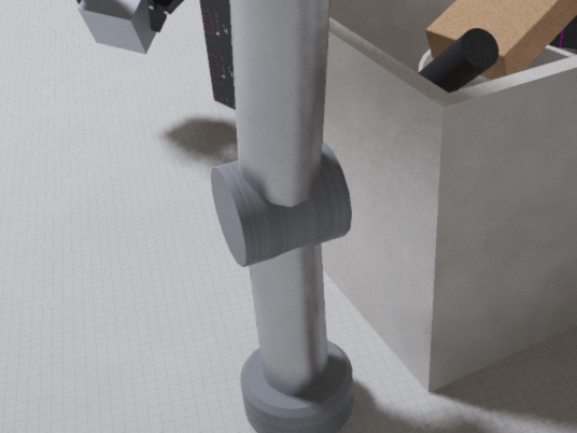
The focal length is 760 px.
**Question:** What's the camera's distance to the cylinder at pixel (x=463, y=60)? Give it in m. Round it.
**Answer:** roughly 0.47 m

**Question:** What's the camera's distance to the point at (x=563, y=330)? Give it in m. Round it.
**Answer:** roughly 0.56 m

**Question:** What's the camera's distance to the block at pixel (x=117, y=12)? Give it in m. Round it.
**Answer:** roughly 0.75 m

